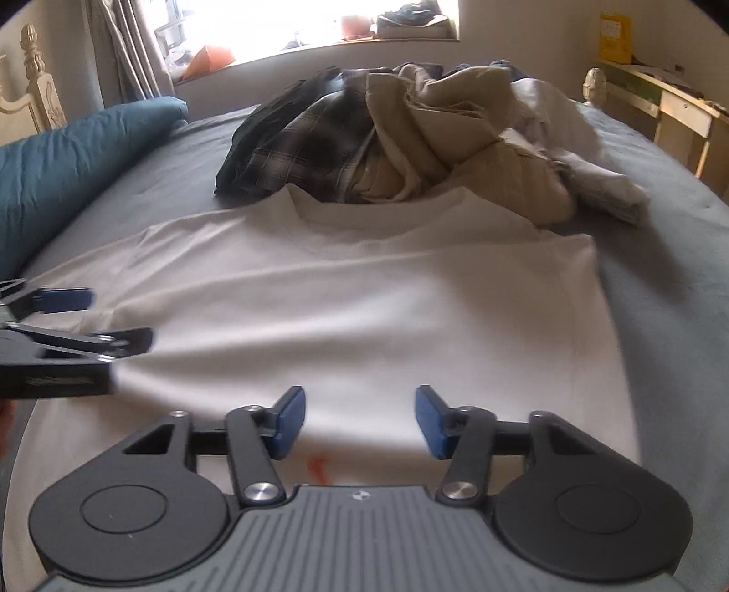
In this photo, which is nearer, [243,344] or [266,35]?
[243,344]

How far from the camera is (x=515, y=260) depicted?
10.30 inches

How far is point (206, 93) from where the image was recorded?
51.69 inches

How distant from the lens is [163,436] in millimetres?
74

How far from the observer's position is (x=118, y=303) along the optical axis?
292 mm

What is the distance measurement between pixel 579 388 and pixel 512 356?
5.0 cm

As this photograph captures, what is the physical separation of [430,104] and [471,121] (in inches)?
1.59

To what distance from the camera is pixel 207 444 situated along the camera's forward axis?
0.261 feet

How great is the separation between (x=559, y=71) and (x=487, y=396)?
1.785m

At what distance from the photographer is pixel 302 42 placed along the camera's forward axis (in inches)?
64.46

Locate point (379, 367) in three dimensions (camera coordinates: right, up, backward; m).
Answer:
(0.012, -0.035, -0.212)

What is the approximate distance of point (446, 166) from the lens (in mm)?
311

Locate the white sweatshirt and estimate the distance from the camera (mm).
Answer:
(364, 318), 241 mm

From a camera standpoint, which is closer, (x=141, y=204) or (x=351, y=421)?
(x=351, y=421)

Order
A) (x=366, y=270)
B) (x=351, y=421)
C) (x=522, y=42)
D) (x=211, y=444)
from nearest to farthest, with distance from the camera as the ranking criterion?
(x=211, y=444) < (x=351, y=421) < (x=366, y=270) < (x=522, y=42)

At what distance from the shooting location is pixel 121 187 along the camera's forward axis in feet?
1.919

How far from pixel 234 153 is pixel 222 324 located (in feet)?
0.842

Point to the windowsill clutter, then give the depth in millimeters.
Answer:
(391, 20), 1191 millimeters

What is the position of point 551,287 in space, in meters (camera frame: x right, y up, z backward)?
(0.149, 0.020, -0.236)
